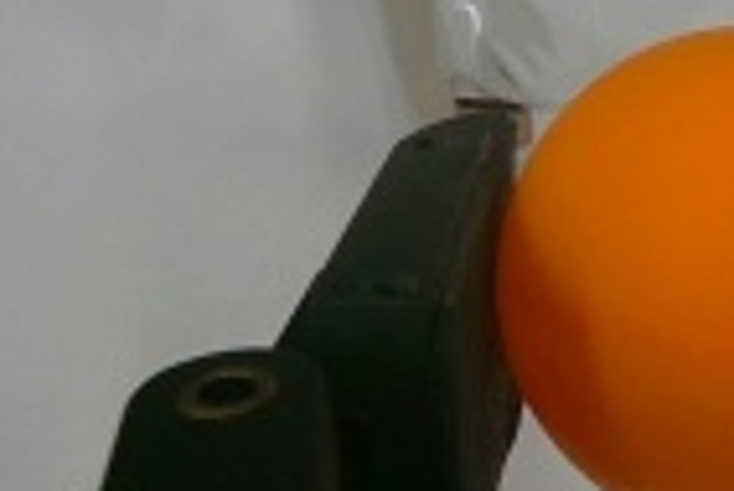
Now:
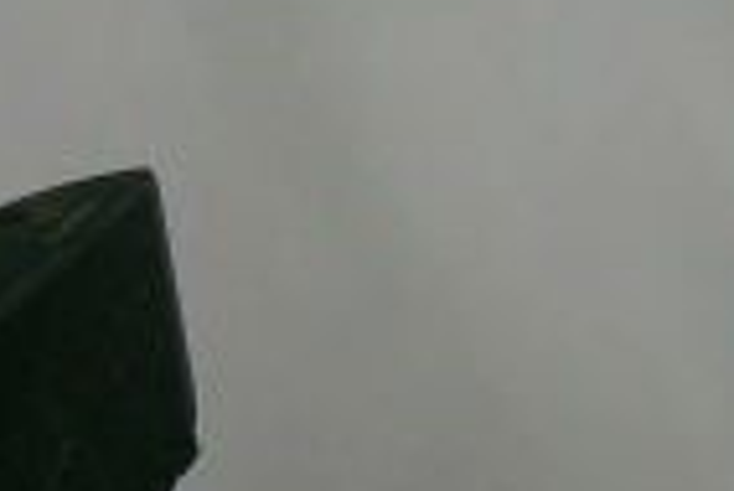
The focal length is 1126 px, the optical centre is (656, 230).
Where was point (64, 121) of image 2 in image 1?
hidden
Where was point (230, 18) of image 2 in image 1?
hidden
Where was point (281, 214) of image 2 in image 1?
out of view
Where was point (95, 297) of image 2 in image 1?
on the gripper
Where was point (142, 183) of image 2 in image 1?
on the gripper
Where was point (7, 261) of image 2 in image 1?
on the gripper
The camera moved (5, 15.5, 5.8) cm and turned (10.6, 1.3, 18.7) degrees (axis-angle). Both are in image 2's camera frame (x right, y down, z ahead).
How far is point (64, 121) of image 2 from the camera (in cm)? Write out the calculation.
Match in image 1: hidden, so can't triangulate
Depth ≈ 23.3 cm
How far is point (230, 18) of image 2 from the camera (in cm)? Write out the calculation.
Match in image 1: hidden, so can't triangulate
Depth ≈ 23.6 cm
